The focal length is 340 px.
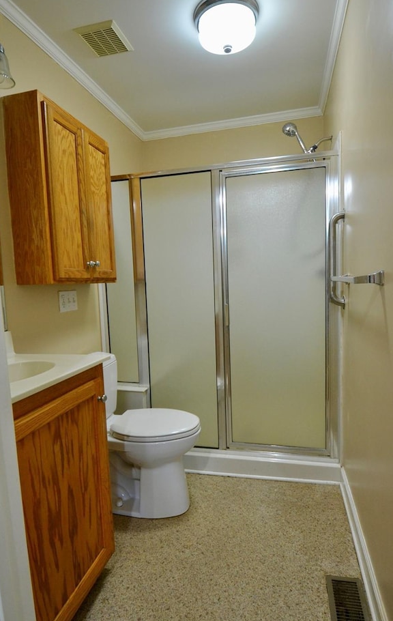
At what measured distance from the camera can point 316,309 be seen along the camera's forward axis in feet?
6.82

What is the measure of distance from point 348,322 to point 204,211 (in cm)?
112

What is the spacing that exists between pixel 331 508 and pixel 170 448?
918 mm

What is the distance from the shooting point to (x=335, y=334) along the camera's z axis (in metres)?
2.03

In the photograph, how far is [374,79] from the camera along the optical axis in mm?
1135

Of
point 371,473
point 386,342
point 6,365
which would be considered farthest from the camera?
point 371,473

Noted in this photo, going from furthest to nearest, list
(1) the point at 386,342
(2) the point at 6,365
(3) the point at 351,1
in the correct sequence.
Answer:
(3) the point at 351,1 > (1) the point at 386,342 > (2) the point at 6,365

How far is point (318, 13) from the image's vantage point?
1.74 m

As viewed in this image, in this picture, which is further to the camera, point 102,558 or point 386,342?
point 102,558

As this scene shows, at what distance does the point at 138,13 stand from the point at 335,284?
1710 millimetres

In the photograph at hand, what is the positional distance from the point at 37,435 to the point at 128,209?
5.62 ft

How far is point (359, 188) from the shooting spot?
4.67 ft

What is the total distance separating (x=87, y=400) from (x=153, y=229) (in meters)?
1.37

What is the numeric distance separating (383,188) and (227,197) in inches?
47.6

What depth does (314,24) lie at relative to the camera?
181 cm

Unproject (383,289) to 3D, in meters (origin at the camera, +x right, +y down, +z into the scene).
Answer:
(0.58, -0.07, 1.06)

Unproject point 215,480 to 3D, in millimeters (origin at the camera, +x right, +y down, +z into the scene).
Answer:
(121, 1057, 2100)

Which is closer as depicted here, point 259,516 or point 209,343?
point 259,516

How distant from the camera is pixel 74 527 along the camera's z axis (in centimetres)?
116

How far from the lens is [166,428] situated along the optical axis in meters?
1.73

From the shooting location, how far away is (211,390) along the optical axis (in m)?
2.29

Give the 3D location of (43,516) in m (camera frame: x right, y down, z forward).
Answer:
(-0.45, 0.61, 1.01)
